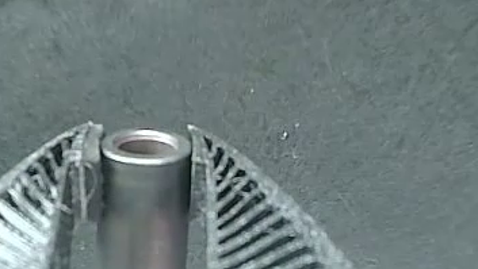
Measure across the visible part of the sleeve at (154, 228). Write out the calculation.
Physical size ≈ 1.8 cm
Opposite edges: (98, 227), (188, 230)
Size in the image = √((188 - 98)² + (230 - 227)²) = 90 px
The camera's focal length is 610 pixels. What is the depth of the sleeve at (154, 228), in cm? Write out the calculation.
Depth = focal length · physical size / size in the image = 610 · 1.8 / 90 = 12.2 cm
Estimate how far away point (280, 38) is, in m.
0.23
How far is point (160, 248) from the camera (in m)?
0.12
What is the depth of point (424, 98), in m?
0.21
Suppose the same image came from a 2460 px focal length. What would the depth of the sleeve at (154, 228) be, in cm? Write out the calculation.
Depth = focal length · physical size / size in the image = 2460 · 1.8 / 90 = 49.2 cm
